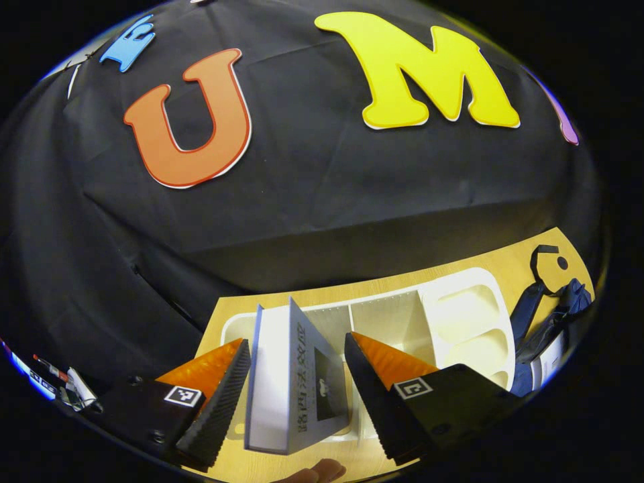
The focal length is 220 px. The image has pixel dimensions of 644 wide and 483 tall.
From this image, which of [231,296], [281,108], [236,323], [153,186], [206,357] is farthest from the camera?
[231,296]

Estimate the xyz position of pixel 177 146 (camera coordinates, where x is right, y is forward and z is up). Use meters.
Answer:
(-0.261, 0.288, 0.205)

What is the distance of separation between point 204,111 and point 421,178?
1.308 ft

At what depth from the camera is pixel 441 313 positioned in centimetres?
19.8

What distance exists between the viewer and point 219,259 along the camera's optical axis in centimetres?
44.0

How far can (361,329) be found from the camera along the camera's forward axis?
0.841 feet

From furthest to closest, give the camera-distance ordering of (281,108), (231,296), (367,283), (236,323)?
(231,296) → (367,283) → (281,108) → (236,323)

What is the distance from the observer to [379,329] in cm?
25.9

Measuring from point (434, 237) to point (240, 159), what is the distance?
39.9 cm

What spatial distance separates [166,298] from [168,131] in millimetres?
573

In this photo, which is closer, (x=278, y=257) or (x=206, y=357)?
(x=206, y=357)

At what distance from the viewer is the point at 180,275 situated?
502mm

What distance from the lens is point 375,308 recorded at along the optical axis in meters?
0.229

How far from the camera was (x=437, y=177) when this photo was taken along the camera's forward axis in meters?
0.320

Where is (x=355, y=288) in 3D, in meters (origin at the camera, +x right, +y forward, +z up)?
(0.078, 0.465, -0.120)

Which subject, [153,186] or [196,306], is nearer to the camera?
[153,186]

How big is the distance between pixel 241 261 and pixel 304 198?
0.699ft

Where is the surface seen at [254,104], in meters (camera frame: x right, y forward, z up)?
(-0.100, 0.262, 0.253)

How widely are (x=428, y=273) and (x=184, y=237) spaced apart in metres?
0.564

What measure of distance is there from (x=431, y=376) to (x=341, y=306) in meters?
0.163

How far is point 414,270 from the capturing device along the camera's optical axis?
18.04 inches

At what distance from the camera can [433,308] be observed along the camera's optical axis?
0.202m

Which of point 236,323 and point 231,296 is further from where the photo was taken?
point 231,296
